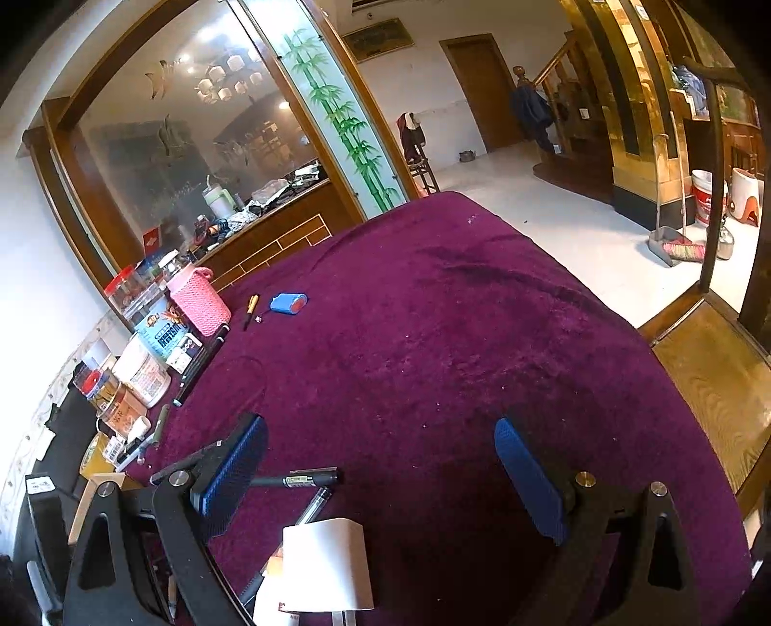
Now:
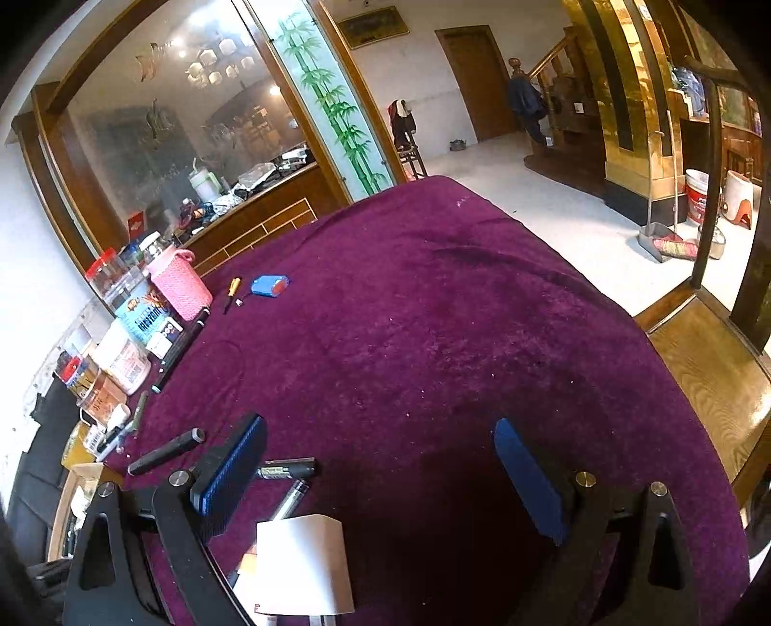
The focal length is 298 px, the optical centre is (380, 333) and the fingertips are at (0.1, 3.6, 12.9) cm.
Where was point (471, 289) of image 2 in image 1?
[482, 306]
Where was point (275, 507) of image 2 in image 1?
[301, 513]
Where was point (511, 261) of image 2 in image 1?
[520, 278]
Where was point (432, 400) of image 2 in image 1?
[447, 412]
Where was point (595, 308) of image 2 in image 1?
[600, 321]
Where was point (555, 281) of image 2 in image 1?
[562, 297]
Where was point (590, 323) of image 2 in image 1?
[595, 336]
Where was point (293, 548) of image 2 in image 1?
[316, 550]
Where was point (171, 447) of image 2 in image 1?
[194, 458]
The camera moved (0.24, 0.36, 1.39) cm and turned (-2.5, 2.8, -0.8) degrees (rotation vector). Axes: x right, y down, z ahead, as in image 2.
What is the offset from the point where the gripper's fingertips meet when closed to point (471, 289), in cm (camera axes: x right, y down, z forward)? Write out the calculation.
In image 1: (482, 306)
Lens distortion: small
Corrected for the turn = (482, 306) rotated by (2.5, -2.8, 0.8) degrees = (467, 295)
Parallax in y = 295 - 289 = 6 px, too small to triangulate
Depth by eye ≈ 24.8 cm
Right of the camera ≈ 7.9 cm
Down from the camera ≈ -3.8 cm
Offset = (right, down, depth) - fingertips = (7.9, -3.8, 24.8) - (0.1, 3.6, 12.9) = (7.8, -7.4, 11.9) cm
Between the fingers? no
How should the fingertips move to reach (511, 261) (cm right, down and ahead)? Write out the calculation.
In image 1: (520, 278)
Lens distortion: small
Corrected for the turn = (520, 278) rotated by (2.5, -2.8, 0.8) degrees = (505, 268)
Parallax in y = 268 - 261 = 7 px, too small to triangulate
Depth by eye ≈ 24.0 cm
Right of the camera ≈ 11.6 cm
Down from the camera ≈ -6.3 cm
Offset = (right, down, depth) - fingertips = (11.6, -6.3, 24.0) - (0.1, 3.6, 12.9) = (11.5, -9.9, 11.1) cm
Between the fingers? no
